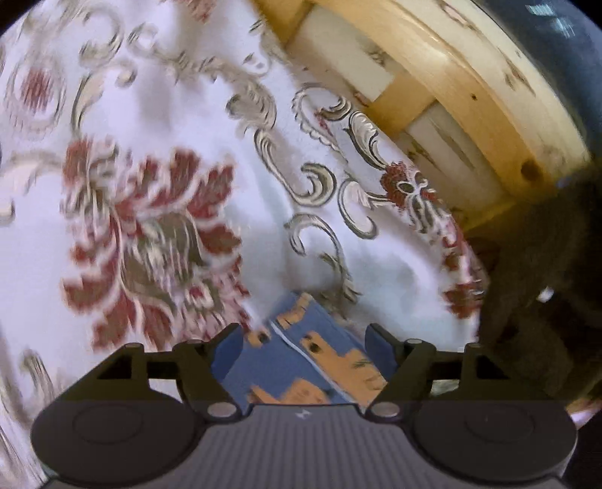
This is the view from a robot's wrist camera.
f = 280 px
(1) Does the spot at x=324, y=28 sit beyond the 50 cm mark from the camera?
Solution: nope
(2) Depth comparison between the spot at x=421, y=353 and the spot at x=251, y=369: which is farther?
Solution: the spot at x=251, y=369
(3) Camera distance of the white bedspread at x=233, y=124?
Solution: approximately 19.1 cm
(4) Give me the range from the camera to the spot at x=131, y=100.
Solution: approximately 15.7 cm
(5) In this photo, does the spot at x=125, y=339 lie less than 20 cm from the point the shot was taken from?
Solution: yep
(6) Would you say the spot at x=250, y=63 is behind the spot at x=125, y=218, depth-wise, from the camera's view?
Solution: yep
